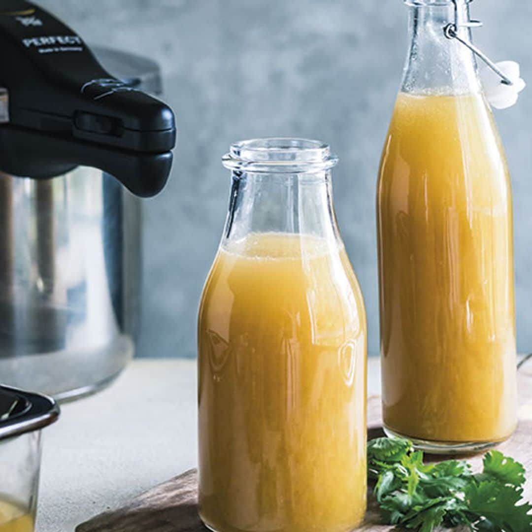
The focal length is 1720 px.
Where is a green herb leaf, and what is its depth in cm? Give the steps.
Pixel: (503, 469)
Edge pixels: (484, 460), (524, 480)
Size in pixels = sqrt((524 - 484)^2 + (480 - 460)^2) = 45 px
Real size ≈ 2.6 cm
Distance from the camera = focal length * real size / size in pixels = 1720 * 2.6 / 45 = 99.4 cm
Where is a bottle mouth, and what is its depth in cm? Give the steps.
Pixel: (279, 156)
Edge pixels: (223, 157), (336, 156)
Size in pixels = sqrt((336 - 223)^2 + (157 - 156)^2) = 113 px
Real size ≈ 6.1 cm
Distance from the camera = focal length * real size / size in pixels = 1720 * 6.1 / 113 = 92.8 cm
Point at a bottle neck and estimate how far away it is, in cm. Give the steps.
Pixel: (281, 205)
Edge pixels: (229, 206), (332, 205)
Size in pixels = sqrt((332 - 229)^2 + (206 - 205)^2) = 103 px
Real size ≈ 5.5 cm
Distance from the camera = focal length * real size / size in pixels = 1720 * 5.5 / 103 = 91.8 cm
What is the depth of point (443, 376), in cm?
104.4
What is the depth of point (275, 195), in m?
0.921
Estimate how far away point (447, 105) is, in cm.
102.3
